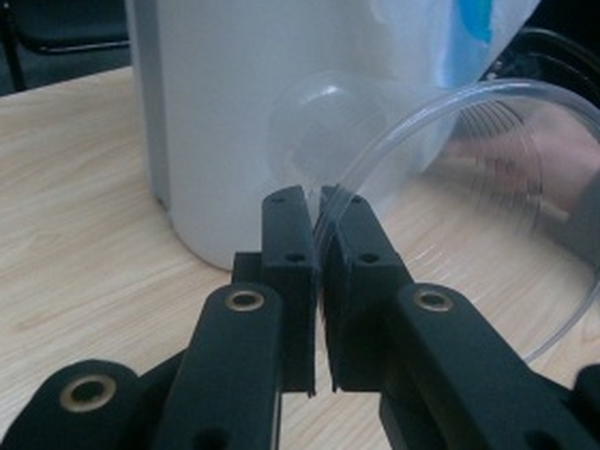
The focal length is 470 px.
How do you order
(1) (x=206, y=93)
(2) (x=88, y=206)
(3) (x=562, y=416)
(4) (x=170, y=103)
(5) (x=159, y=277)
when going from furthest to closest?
(2) (x=88, y=206) → (5) (x=159, y=277) → (4) (x=170, y=103) → (1) (x=206, y=93) → (3) (x=562, y=416)

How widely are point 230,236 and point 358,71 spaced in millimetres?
130

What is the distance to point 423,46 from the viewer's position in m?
0.190

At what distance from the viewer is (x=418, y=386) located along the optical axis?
0.217 feet

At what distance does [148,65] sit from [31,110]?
225 mm

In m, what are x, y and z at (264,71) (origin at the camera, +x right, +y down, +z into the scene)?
(-0.016, -0.070, 0.210)

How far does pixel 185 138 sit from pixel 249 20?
0.082m

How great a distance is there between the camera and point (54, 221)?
32.0 cm

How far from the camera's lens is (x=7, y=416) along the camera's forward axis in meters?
0.228

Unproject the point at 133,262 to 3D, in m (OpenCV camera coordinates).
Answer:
(-0.113, 0.025, 0.308)

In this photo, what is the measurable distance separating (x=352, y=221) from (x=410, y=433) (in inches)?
1.63

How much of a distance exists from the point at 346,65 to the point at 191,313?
0.570 ft

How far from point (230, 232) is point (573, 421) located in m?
0.246

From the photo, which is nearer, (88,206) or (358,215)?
(358,215)

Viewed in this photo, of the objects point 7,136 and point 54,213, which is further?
point 7,136

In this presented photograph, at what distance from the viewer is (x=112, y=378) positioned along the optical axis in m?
0.058

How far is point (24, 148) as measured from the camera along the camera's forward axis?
0.368 m

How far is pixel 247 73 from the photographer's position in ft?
0.691

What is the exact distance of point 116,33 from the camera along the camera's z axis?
0.931 meters

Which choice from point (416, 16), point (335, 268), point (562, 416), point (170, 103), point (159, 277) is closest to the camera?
point (562, 416)

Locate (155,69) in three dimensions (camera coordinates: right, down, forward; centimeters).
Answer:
(-7.8, -8.4, 24.4)

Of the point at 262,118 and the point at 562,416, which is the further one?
the point at 262,118

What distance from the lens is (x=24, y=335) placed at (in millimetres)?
259
